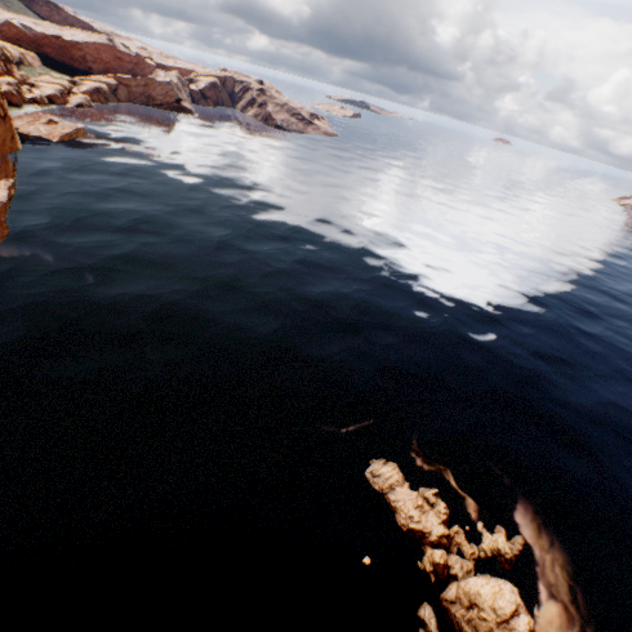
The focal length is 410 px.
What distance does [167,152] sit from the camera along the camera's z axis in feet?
250

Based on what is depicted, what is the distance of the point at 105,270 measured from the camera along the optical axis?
38.5 m

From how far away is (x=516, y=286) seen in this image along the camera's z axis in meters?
60.9

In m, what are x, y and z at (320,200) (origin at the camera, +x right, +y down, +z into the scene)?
(0.79, -21.03, 73.76)

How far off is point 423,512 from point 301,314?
21105 millimetres

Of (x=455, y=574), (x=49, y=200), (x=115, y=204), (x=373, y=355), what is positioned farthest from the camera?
(x=115, y=204)

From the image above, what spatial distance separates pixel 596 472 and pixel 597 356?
69.1 feet

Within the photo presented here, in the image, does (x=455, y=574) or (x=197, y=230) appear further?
(x=197, y=230)

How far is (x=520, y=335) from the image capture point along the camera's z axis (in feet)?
157

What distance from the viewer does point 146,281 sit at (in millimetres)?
38558

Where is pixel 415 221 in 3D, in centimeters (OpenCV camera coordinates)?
(1877, -1800, 7725)

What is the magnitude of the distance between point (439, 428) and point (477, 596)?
494 inches

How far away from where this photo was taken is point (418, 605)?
20959mm

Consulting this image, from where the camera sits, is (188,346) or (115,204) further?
(115,204)

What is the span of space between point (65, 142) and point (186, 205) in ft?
96.3

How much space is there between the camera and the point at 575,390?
41.1 meters

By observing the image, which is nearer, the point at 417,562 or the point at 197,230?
the point at 417,562

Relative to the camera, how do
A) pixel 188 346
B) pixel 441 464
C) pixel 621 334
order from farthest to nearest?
pixel 621 334, pixel 188 346, pixel 441 464

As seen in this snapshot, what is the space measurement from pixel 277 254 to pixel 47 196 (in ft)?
93.7

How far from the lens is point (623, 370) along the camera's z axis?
47.0m

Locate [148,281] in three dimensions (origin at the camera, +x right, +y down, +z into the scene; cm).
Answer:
(-1582, -332, 3865)

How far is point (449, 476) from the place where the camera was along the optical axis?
1109 inches

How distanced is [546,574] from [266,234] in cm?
4466
